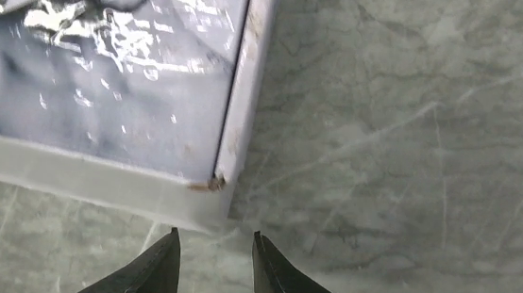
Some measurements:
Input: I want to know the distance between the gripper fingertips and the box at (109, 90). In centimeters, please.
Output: The fingertips are 7.0 centimetres from the box.
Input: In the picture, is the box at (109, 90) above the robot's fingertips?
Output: Yes.
